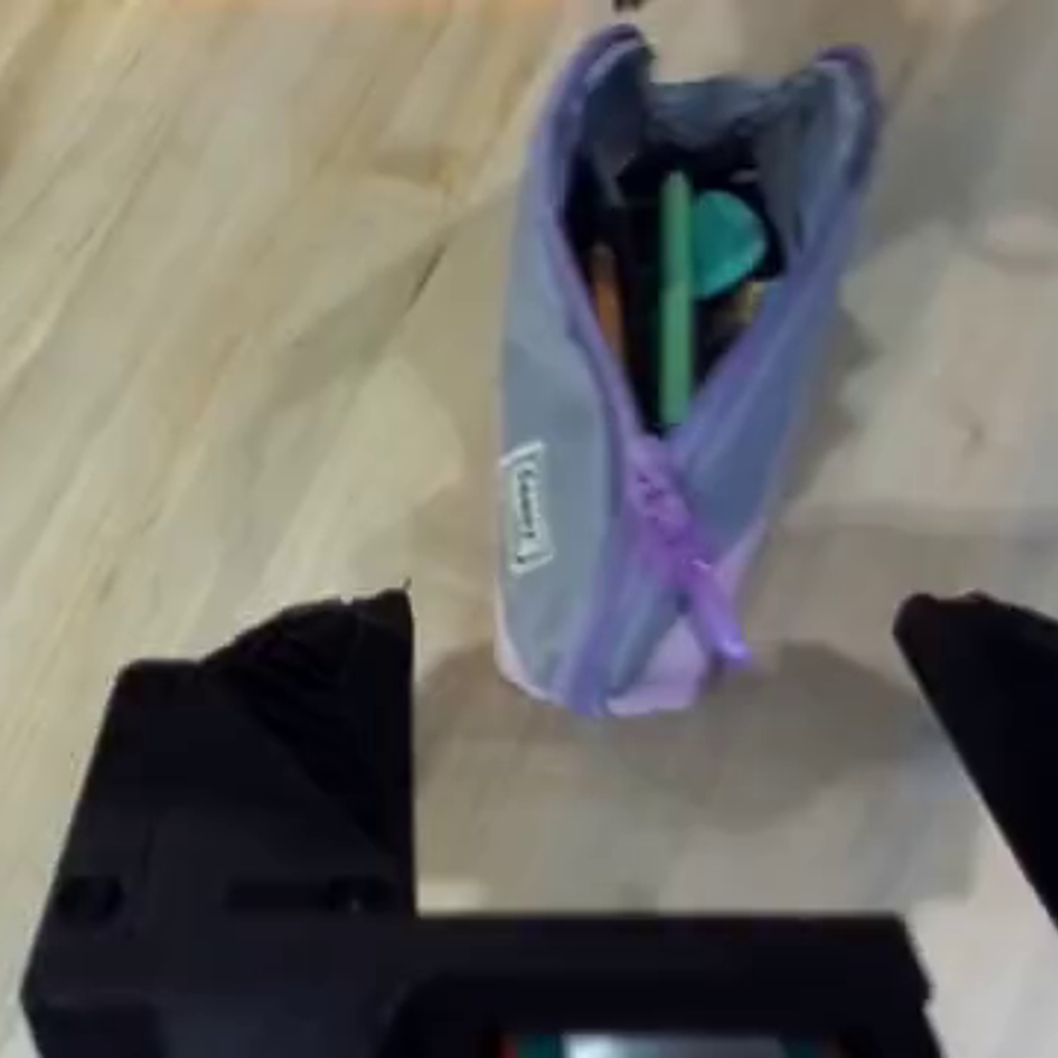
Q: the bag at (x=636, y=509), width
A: My estimate is 0.095 m.
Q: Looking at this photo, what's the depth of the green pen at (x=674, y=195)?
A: The depth is 0.382 m.
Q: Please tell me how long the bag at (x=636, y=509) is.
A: close to 0.224 m
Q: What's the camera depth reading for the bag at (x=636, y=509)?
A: It's about 0.299 m away.
